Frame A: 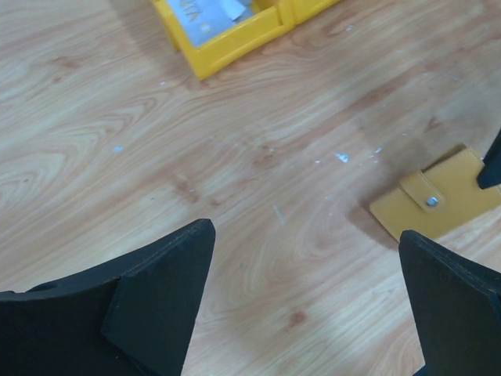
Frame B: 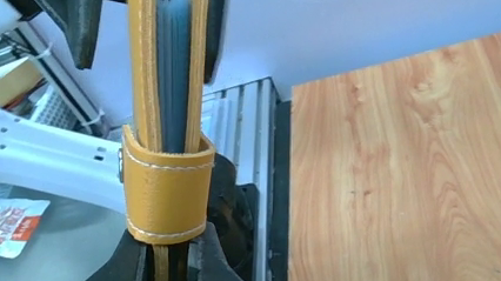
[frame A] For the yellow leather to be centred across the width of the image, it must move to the left.
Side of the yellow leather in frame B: left.
